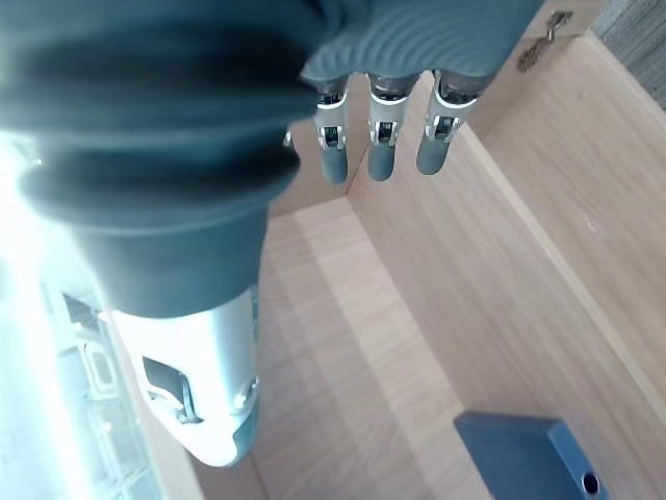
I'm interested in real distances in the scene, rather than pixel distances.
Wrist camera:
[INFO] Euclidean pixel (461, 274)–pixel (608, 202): 24.6 centimetres
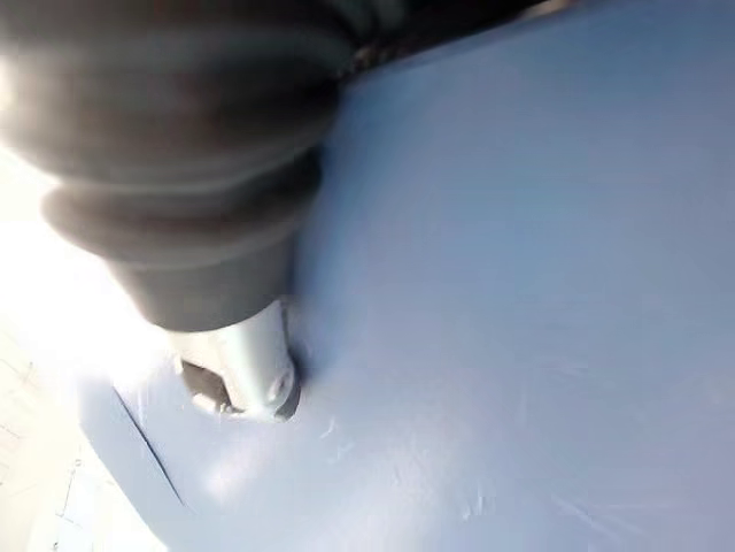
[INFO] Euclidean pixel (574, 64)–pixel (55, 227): 9.5 centimetres
